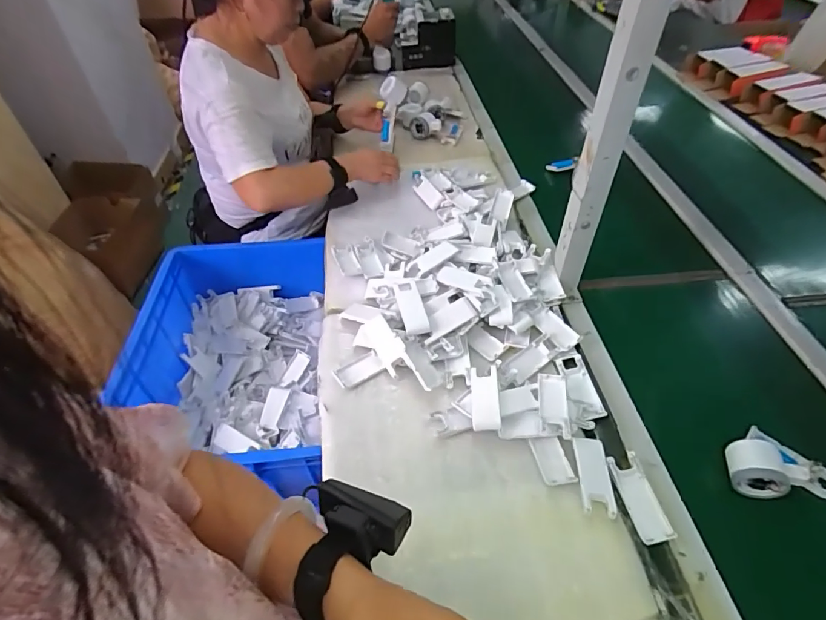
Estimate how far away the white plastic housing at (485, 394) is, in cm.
65.4
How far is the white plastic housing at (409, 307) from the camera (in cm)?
73.3
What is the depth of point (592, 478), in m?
0.568
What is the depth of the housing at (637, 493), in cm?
56.4
